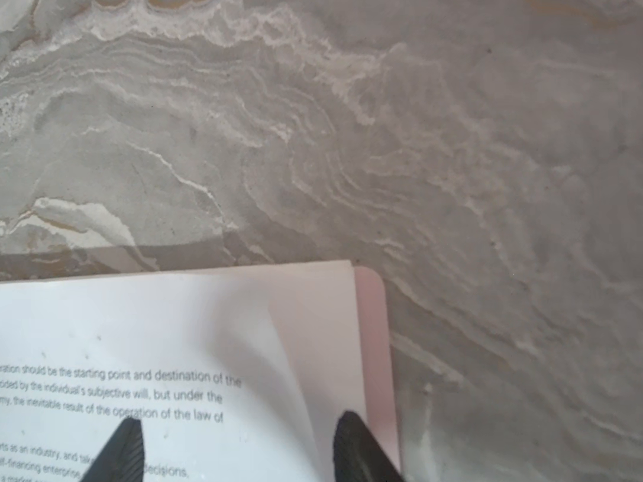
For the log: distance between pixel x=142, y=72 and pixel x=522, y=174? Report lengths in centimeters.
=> Roughly 12 centimeters
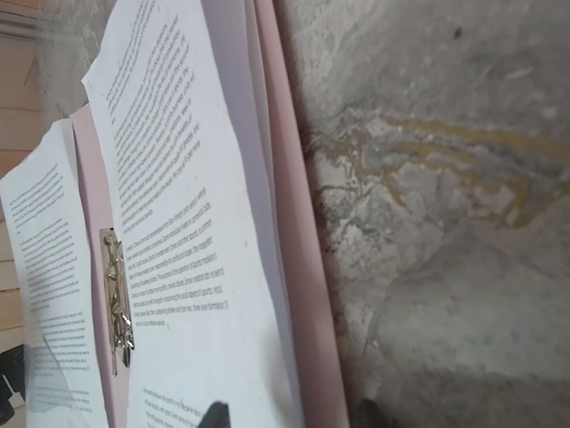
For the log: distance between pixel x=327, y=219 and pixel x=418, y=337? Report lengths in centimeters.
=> Roughly 4 centimeters
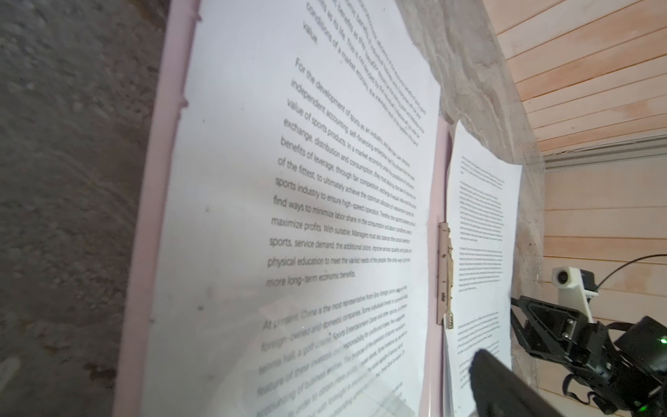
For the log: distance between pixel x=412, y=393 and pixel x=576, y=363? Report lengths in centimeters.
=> Roughly 30 centimeters
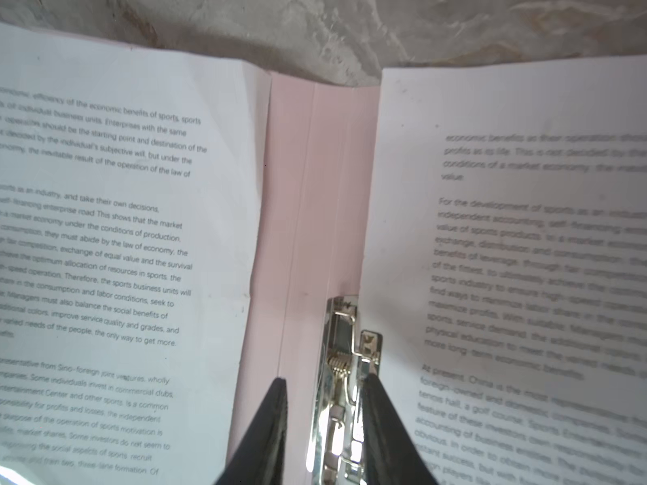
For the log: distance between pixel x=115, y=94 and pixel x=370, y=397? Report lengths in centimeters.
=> Roughly 18 centimeters
